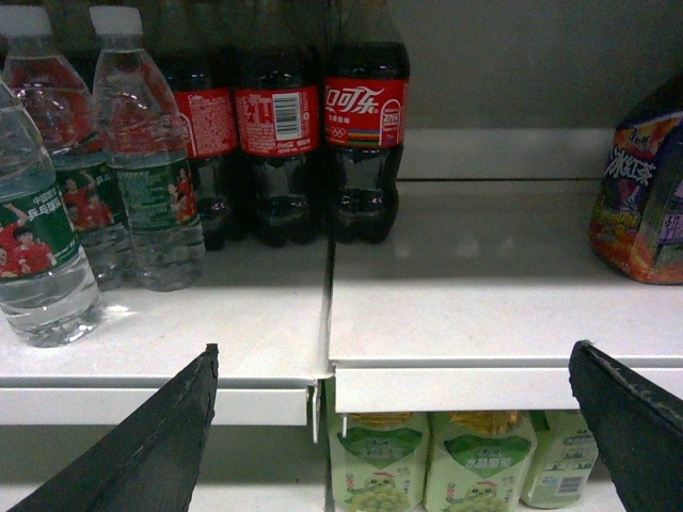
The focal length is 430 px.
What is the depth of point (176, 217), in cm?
35.8
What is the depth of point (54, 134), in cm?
31.5
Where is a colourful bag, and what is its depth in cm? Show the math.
Position in the image: (640, 204)
Edge pixels: (636, 106), (636, 281)
Size in pixels = 281 - 106 = 175 px
Physical size ~ 15.6 cm
Depth = focal length * physical size / size in pixels = 430 * 15.6 / 175 = 38.3 cm
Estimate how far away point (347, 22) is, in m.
0.385
